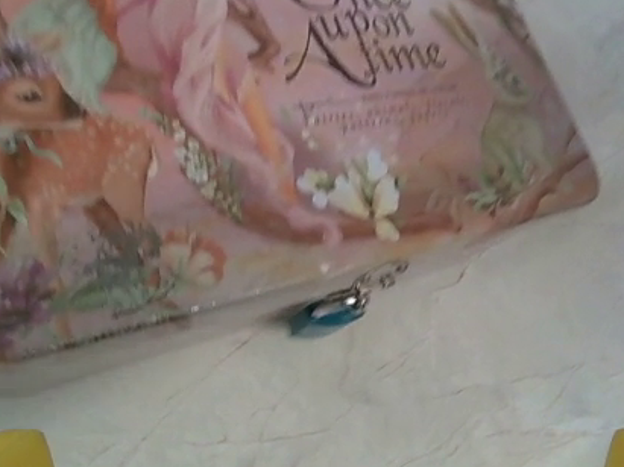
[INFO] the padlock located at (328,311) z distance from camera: 9 inches.
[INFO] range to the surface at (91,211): 6 inches.
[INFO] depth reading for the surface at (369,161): 8 inches.
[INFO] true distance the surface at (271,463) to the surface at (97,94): 6 inches.
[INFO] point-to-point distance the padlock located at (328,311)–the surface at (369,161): 2 inches.
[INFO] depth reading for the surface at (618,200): 16 inches.
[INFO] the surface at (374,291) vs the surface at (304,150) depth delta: 4 inches.
